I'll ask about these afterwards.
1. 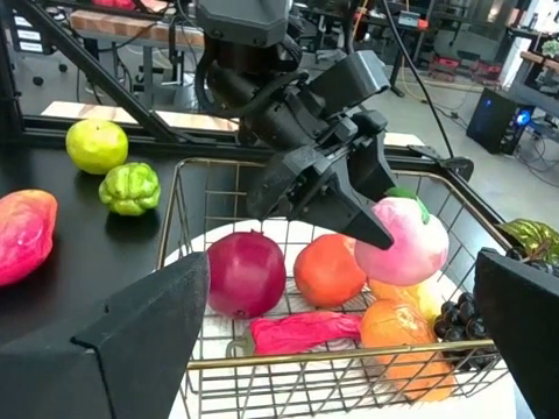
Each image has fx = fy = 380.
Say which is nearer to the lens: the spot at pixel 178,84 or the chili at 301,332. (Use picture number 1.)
the chili at 301,332

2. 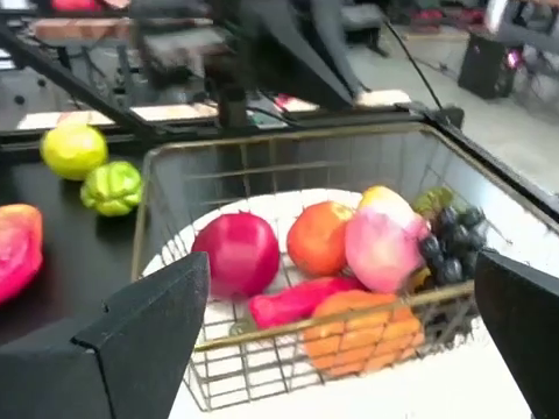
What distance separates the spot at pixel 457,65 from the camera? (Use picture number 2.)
around 3712 mm

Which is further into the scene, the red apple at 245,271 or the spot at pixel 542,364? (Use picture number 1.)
the red apple at 245,271

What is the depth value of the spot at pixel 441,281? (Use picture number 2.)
around 267 mm

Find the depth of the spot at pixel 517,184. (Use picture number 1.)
around 2740 mm

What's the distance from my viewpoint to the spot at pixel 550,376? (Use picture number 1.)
around 72 mm

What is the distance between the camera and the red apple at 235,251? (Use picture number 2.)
around 324 mm

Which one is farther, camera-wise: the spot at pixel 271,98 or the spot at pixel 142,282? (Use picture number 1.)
the spot at pixel 271,98

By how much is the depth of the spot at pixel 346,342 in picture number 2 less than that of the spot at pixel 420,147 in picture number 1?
484 mm

